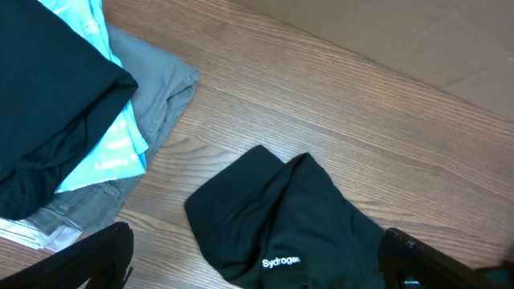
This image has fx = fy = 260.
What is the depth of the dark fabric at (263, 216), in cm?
41.5
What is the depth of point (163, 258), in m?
0.354
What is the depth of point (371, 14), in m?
0.386
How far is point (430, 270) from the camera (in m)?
0.069
